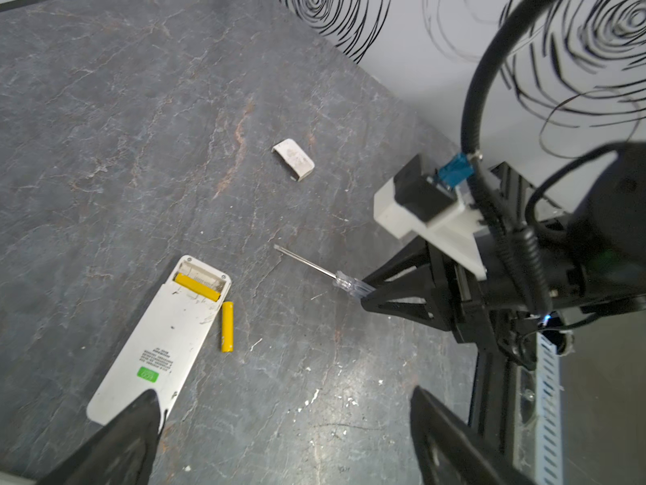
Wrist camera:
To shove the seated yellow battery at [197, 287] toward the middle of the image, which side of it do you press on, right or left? left
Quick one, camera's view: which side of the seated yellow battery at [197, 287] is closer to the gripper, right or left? right
